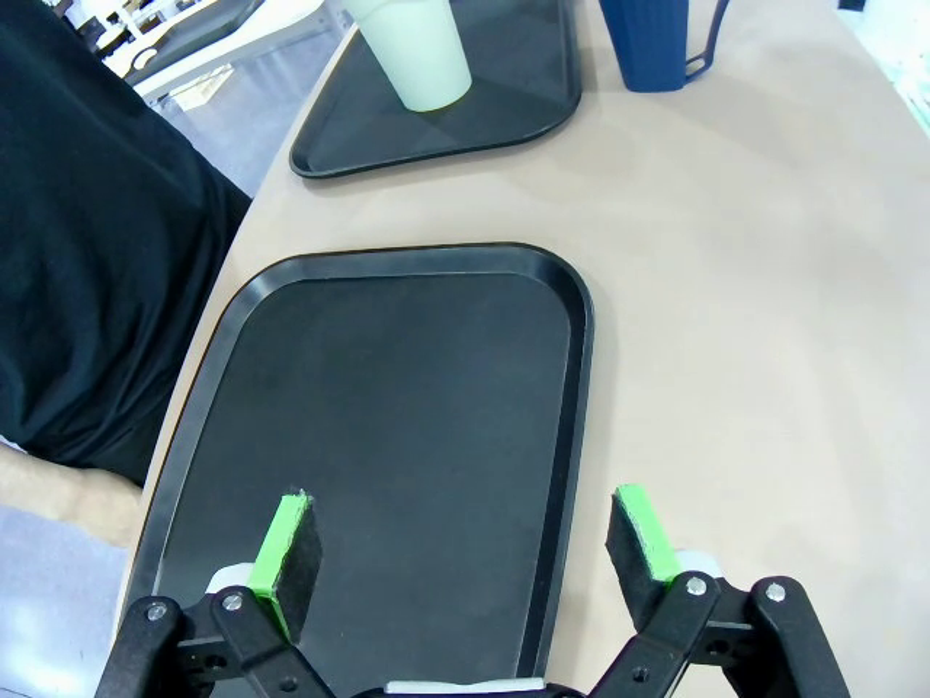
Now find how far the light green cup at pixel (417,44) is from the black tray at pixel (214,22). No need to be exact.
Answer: 85 centimetres.
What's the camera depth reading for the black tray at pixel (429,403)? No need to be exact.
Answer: 29 centimetres.
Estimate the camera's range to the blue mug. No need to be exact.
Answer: 32 centimetres.
